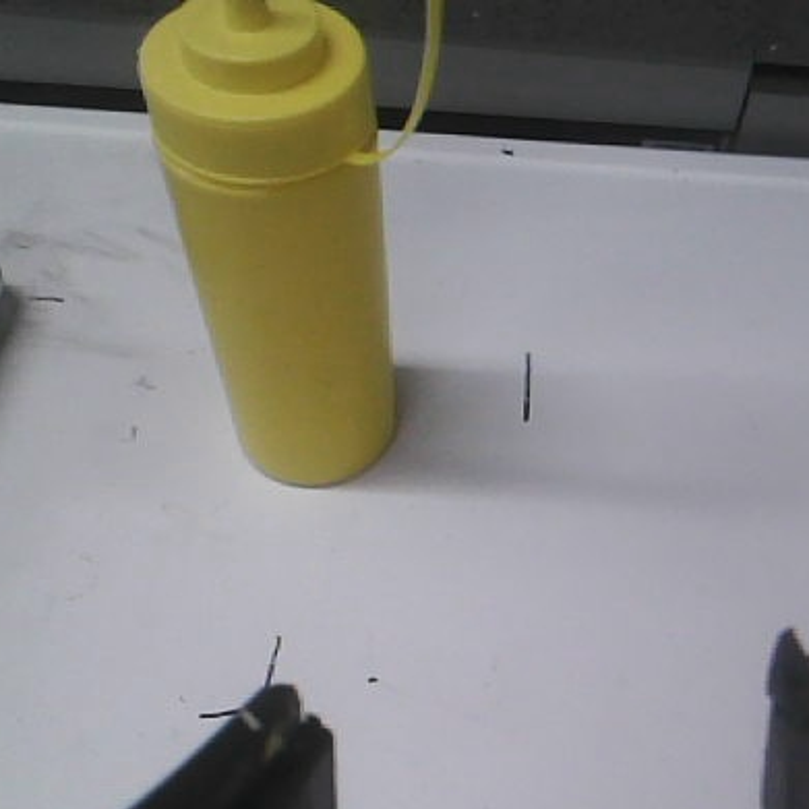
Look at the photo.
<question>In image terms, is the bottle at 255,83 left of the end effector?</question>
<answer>yep</answer>
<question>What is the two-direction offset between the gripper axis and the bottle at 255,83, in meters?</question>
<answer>left: 0.073 m and up: 0.072 m</answer>
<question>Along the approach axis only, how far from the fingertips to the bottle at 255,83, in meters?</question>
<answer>around 0.182 m</answer>
